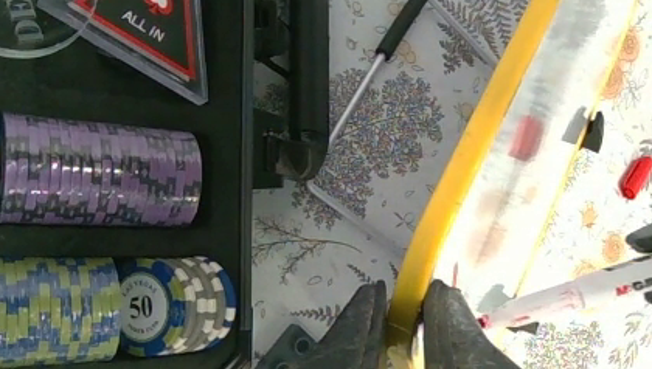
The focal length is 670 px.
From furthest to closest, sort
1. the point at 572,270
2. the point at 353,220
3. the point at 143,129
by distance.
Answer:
1. the point at 572,270
2. the point at 353,220
3. the point at 143,129

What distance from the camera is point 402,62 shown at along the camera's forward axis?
41.3cm

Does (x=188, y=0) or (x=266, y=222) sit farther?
(x=266, y=222)

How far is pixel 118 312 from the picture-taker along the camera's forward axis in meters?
0.256

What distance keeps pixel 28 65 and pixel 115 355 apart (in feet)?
0.374

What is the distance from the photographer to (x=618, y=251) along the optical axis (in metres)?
0.492

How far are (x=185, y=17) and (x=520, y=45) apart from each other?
18.7cm

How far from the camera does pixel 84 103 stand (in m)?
0.273

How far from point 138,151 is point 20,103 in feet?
0.143

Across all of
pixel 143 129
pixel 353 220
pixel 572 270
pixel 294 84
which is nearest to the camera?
pixel 143 129

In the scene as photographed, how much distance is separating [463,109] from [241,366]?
22.9 centimetres

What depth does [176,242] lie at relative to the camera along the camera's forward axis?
28.5 cm

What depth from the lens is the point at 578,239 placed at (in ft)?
1.546

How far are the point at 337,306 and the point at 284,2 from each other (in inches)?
6.71

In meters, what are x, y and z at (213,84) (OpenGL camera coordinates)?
(-0.047, 0.043, -0.303)

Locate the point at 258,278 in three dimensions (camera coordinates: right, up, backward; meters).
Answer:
(-0.034, -0.049, -0.353)

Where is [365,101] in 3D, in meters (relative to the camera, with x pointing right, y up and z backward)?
(0.025, 0.049, -0.397)

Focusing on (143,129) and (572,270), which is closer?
(143,129)

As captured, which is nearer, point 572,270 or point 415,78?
point 415,78

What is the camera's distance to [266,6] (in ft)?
1.054

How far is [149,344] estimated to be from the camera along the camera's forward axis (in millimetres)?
275

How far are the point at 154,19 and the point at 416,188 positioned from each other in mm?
184

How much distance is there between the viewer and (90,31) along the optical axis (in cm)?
28.0
